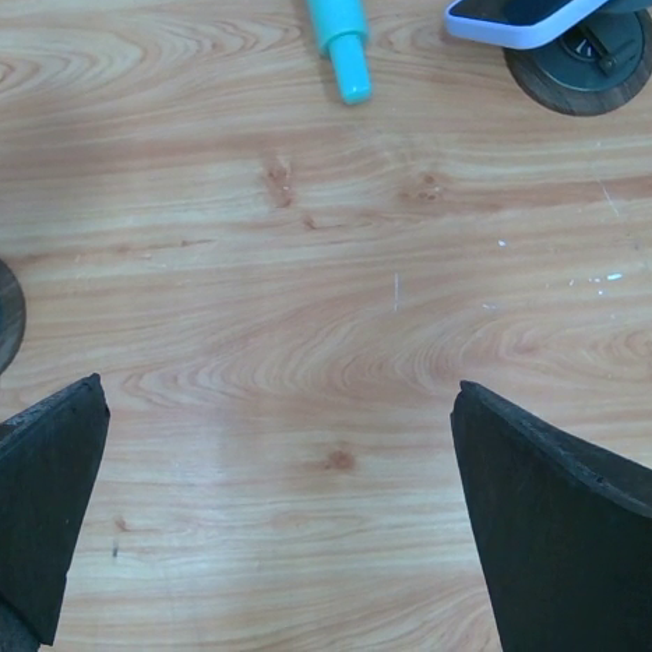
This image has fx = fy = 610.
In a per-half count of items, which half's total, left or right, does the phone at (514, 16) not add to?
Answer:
left
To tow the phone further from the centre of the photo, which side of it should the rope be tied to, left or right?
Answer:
right
